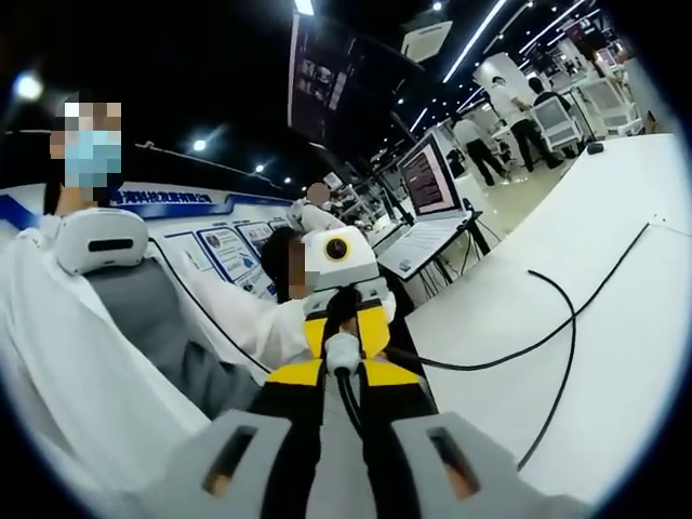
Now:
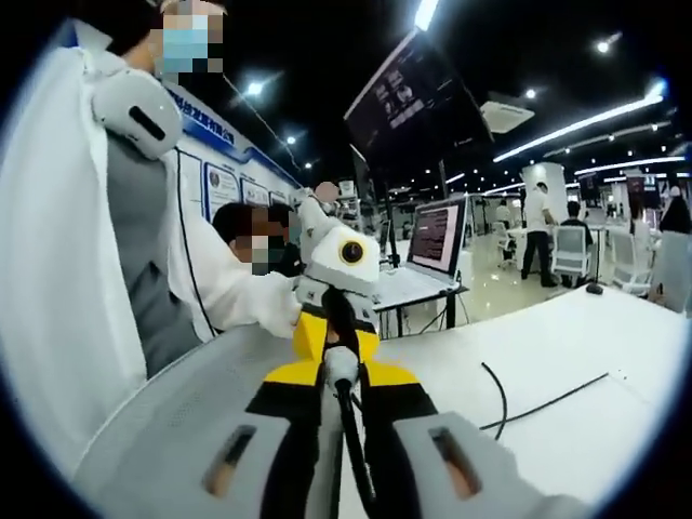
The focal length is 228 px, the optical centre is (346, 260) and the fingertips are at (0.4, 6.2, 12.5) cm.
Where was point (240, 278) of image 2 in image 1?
[275, 316]
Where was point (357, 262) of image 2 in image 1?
[346, 254]
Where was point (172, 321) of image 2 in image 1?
[233, 387]
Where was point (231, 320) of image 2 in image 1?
[285, 356]
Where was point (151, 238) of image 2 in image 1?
[179, 327]
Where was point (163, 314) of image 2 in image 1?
[223, 384]
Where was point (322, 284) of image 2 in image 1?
[330, 290]
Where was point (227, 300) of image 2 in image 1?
[273, 340]
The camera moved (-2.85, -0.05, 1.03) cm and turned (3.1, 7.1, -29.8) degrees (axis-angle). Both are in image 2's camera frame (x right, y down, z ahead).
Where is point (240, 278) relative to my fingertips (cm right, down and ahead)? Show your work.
Match in image 1: (275, 316)
Lens distortion: too large to triangulate
Estimated depth ≈ 32.1 cm
Right of the camera ≈ -16.2 cm
Down from the camera ≈ 2.8 cm
Offset = (right, down, depth) - fingertips = (-16.2, 2.8, 32.1) - (0.4, 6.2, 12.5) = (-16.6, -3.4, 19.6) cm
Between the fingers? no
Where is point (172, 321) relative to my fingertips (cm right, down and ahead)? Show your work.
Match in image 1: (233, 387)
Lens distortion: too large to triangulate
Estimated depth ≈ 20.2 cm
Right of the camera ≈ -20.4 cm
Down from the camera ≈ 7.2 cm
Offset = (right, down, depth) - fingertips = (-20.4, 7.2, 20.2) - (0.4, 6.2, 12.5) = (-20.8, 1.0, 7.7) cm
Between the fingers? no
